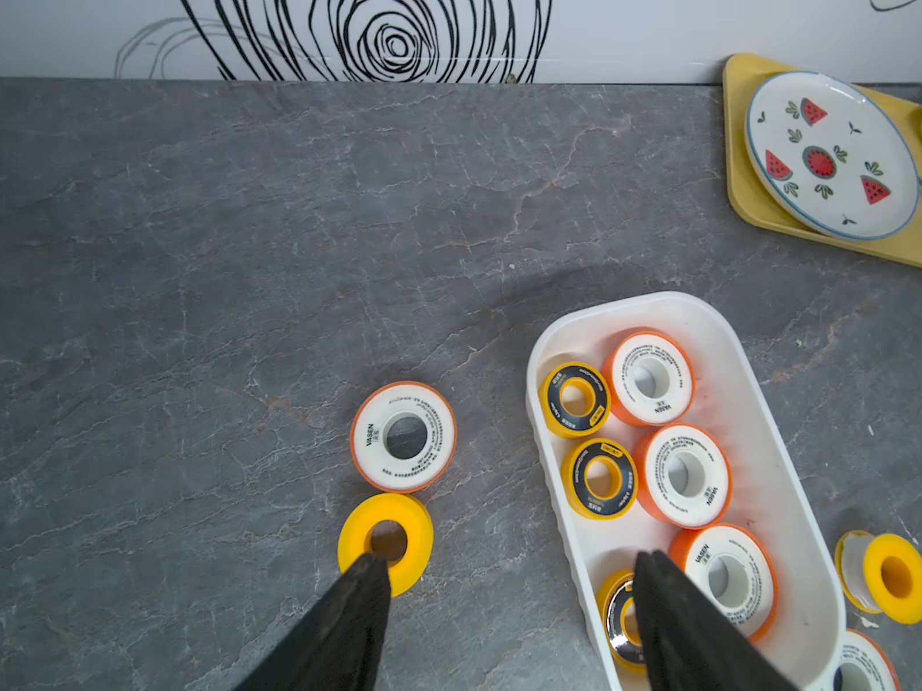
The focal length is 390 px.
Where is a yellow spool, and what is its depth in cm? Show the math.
Location: (888, 579)
Edge pixels: (872, 613), (895, 535)
Apparent size = sqrt((895 - 872)**2 + (613 - 535)**2) = 81 px
Real size ~ 5.9 cm
Distance from the camera = focal length * real size / apparent size = 390 * 5.9 / 81 = 28.4 cm
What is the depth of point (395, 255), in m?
0.329
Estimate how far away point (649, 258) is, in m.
0.369
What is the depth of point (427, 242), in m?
0.337
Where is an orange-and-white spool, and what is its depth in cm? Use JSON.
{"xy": [649, 372], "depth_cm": 31.5}
